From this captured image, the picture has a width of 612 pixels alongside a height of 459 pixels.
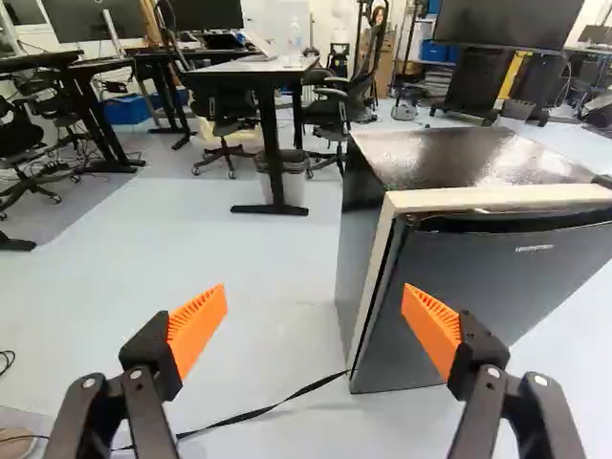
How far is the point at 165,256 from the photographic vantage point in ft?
4.432

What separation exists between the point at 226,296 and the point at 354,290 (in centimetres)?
74.4

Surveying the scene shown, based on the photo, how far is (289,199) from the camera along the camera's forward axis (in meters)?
1.641

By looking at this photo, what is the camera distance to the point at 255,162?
1.508 metres

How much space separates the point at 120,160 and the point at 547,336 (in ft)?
11.272

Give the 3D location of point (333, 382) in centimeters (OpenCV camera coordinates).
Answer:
(6.8, 54.6, 86.1)

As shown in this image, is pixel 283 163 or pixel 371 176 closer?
pixel 371 176

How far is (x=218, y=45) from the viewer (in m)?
1.708

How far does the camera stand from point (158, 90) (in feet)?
9.235

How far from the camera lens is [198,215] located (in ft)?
5.422

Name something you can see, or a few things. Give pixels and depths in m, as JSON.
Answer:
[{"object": "cream edge strip", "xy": [497, 198], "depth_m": 0.365}]

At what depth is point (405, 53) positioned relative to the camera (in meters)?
3.749

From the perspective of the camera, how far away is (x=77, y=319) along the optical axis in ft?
3.458

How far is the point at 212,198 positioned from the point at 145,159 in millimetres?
1321

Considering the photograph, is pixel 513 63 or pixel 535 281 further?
pixel 513 63

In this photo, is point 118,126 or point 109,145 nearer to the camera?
point 109,145

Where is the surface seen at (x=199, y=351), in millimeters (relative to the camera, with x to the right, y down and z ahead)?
(-72, 70, 142)

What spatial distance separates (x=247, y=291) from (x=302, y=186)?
2.663 ft
